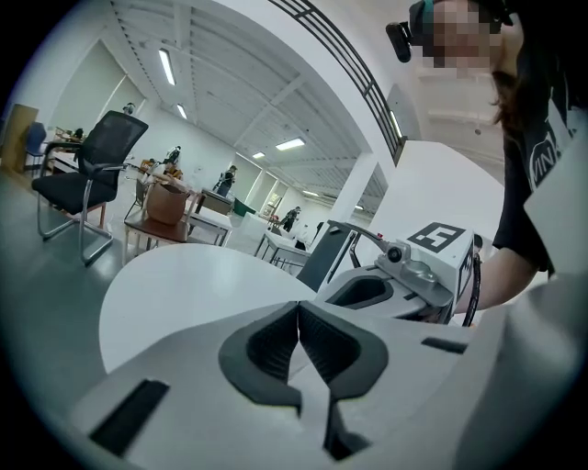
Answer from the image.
<question>Looking at this photo, what's the depth of the point at x=263, y=117? Give it in m. Roughly is fine. Tell me briefly.</question>
<answer>Approximately 2.7 metres.</answer>
<question>what depth is the point at x=268, y=225 at
Give it in m. Roughly is fine. Tell me briefly.</question>
<answer>Estimated at 4.1 metres.</answer>
<question>From the camera, how far is the point at x=382, y=187? Give it in m. Roughly is fine. Tell me briefly.</question>
<answer>About 2.7 metres from the camera.</answer>
<question>Find the distance between the point at x=304, y=122 and the camera. Give it in m. Roughly is fine. Tell me briefly.</question>
<answer>I'd say 2.4 metres.</answer>
<question>How far from the camera would you say the point at x=243, y=265 is? Give it in m. Roughly is fine. Tell me briefly.</question>
<answer>The camera is 0.4 metres from the point at x=243, y=265.</answer>
<question>Measure the point at x=382, y=187 to the point at x=243, y=265, straight line. Give it in m. Roughly is fine. Tell me briefly.</question>
<answer>My estimate is 3.3 metres.</answer>
